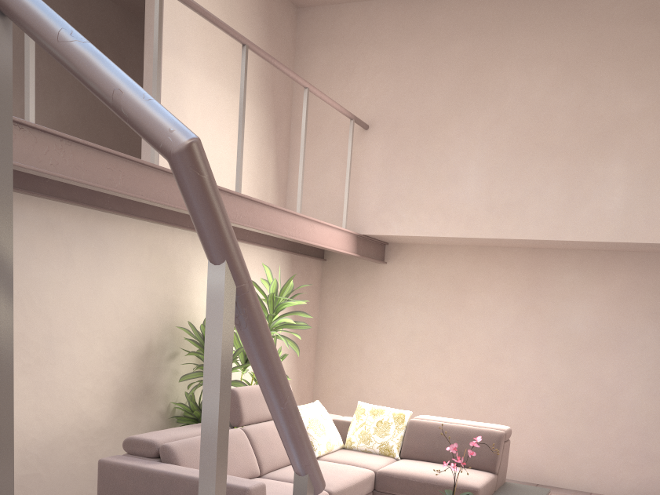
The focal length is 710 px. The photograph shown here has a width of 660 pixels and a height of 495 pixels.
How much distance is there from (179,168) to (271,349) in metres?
0.32

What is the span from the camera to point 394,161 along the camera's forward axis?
22.5 ft

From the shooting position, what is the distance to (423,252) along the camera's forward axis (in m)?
7.35

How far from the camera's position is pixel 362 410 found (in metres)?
5.81

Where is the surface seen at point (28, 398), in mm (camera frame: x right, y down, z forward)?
(-1826, 892, 4264)

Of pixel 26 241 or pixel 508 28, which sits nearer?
pixel 26 241

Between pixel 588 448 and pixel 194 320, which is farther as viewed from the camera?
pixel 588 448

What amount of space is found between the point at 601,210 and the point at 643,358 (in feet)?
4.72

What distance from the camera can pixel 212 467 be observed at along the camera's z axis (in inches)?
40.1

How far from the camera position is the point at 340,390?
298 inches

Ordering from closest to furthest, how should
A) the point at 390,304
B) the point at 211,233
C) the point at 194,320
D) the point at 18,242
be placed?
the point at 211,233 → the point at 18,242 → the point at 194,320 → the point at 390,304

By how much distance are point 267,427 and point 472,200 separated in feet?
9.38

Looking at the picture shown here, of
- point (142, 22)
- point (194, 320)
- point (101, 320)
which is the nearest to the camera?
point (101, 320)

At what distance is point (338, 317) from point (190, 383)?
2340mm

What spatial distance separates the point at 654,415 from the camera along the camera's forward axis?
20.4ft

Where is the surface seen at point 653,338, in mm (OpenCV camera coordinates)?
(2897, 788, 6324)

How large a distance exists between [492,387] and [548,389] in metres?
0.54

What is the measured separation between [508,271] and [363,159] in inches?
67.6

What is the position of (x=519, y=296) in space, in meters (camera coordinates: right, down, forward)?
(1.81, 0.46, 6.88)

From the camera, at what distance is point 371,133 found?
6.98 m

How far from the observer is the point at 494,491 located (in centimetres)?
512

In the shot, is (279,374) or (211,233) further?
(279,374)

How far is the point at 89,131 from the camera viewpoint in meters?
7.36
